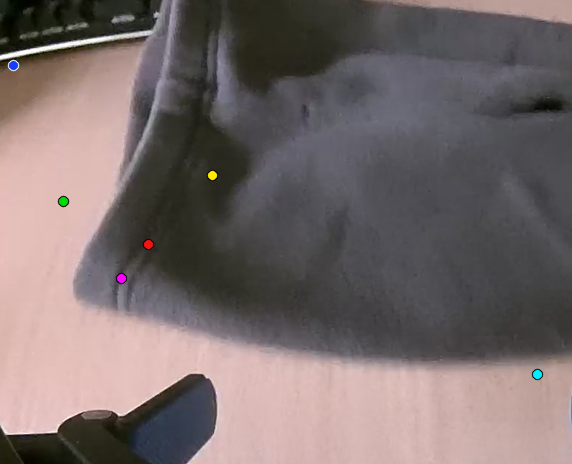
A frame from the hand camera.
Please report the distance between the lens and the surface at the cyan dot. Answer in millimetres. Approx. 184 mm
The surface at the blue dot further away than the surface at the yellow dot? Yes
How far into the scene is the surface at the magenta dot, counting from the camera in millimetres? Approx. 202 mm
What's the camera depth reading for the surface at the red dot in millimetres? Approx. 212 mm
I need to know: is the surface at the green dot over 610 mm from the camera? No
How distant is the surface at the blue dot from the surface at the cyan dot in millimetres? Approx. 352 mm
